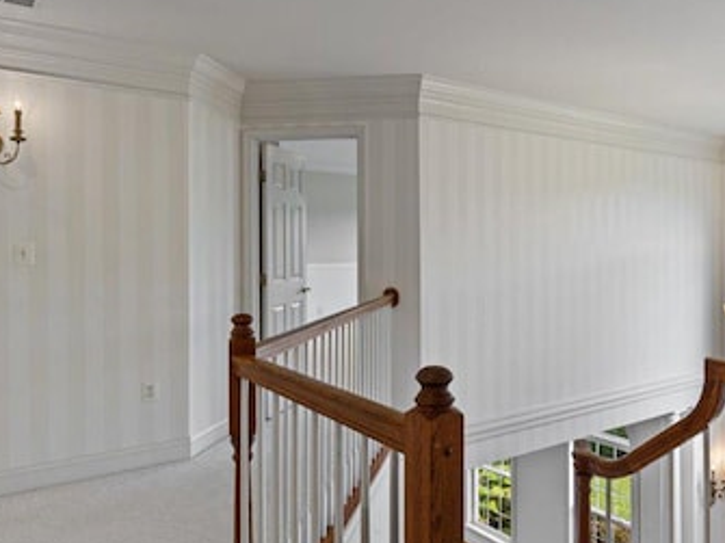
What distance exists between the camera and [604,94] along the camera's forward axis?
4.49 meters

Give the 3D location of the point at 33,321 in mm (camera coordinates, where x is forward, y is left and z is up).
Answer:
(3469, 1632, -246)

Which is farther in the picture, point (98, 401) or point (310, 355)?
point (98, 401)

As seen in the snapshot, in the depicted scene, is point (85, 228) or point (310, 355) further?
point (85, 228)

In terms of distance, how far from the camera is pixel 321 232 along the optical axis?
306 inches

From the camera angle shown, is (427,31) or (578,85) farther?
(578,85)

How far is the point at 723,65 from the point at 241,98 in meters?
3.10

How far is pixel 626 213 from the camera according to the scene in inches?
213

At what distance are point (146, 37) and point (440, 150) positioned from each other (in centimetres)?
191

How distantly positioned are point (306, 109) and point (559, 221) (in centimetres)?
216

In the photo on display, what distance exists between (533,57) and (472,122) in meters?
0.87

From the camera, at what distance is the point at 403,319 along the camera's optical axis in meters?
4.30

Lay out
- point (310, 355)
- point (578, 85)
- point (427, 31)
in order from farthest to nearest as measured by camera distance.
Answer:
1. point (578, 85)
2. point (427, 31)
3. point (310, 355)

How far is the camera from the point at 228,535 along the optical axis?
2828 millimetres

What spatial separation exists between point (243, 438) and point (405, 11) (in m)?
2.15

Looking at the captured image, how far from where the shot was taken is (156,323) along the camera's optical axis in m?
3.79

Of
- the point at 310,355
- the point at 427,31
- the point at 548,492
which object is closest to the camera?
the point at 310,355

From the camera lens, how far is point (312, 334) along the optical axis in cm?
251

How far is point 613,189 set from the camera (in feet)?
17.5

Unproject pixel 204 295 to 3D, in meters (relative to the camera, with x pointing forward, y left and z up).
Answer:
(4.06, 0.94, -0.14)

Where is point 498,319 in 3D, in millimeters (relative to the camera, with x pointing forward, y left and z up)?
(4685, -1019, -349)

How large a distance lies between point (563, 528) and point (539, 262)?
3.21 metres

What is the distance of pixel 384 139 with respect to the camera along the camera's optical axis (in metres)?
4.32
